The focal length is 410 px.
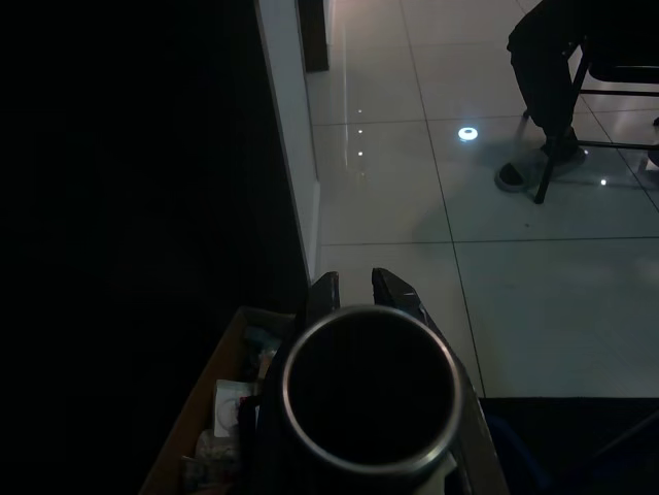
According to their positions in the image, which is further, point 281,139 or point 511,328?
point 511,328

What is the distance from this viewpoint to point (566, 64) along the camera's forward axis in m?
0.843

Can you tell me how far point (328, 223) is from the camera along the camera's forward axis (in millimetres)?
999

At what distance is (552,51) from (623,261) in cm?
47.3

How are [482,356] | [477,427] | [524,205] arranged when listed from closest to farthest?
[477,427] → [482,356] → [524,205]

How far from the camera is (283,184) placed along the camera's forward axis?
1.903 ft

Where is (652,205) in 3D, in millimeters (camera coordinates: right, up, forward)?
(785, 102, 975)

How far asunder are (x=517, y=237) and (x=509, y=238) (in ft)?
0.062

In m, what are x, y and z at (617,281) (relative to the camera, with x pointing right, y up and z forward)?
(0.620, -0.069, 0.863)

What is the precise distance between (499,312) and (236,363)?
0.535 metres

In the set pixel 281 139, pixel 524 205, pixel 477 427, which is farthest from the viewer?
pixel 524 205

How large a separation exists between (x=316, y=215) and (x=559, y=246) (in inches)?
21.83

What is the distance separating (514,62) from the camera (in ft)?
2.825

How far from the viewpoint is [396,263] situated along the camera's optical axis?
0.918 metres

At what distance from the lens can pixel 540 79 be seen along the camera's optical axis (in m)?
0.861

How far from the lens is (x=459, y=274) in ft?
2.940

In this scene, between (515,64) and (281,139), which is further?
(515,64)

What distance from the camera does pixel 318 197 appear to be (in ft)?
3.106

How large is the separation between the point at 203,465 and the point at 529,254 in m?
0.774

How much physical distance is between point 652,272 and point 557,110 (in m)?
0.403

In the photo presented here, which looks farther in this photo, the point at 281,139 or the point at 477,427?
the point at 281,139

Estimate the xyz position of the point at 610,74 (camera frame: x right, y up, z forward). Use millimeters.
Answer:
(570, 347, 814)

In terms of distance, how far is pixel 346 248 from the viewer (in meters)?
0.951
